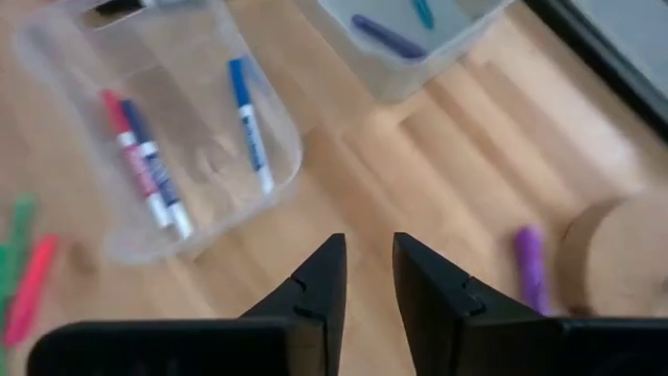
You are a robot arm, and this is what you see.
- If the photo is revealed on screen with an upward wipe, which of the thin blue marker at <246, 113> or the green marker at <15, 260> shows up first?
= the green marker
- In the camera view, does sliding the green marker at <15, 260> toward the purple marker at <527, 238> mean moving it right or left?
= right
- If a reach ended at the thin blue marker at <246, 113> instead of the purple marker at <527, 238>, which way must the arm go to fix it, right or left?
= right
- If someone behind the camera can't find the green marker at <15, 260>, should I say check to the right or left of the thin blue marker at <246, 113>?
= left
